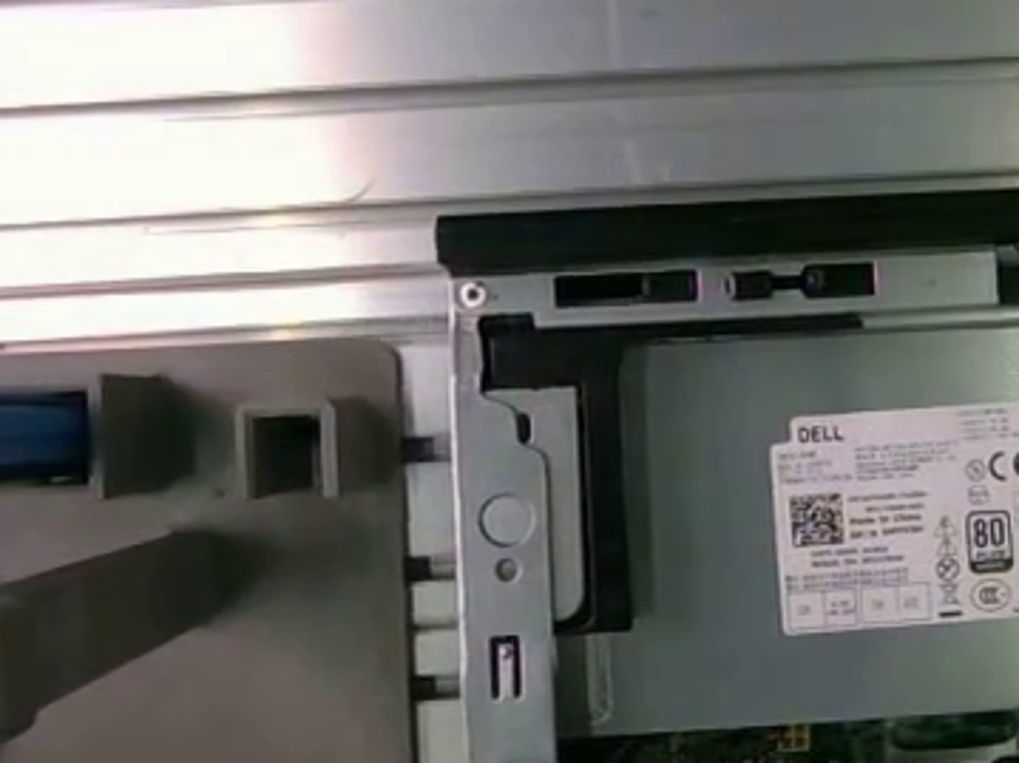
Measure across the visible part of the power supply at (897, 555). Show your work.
Real size ≈ 7.5 cm
Opposite edges: (882, 327), (907, 707)
Size in pixels = √((907 − 882)² + (707 − 327)²) = 381 px
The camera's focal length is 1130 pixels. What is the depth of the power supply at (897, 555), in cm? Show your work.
Depth = focal length × real size / size in pixels = 1130 × 7.5 / 381 = 22.2 cm
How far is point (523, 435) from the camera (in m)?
0.205
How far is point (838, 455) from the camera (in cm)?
22.0
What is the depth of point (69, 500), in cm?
36.4
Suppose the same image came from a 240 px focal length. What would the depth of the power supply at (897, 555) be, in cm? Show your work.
Depth = focal length × real size / size in pixels = 240 × 7.5 / 381 = 4.7 cm
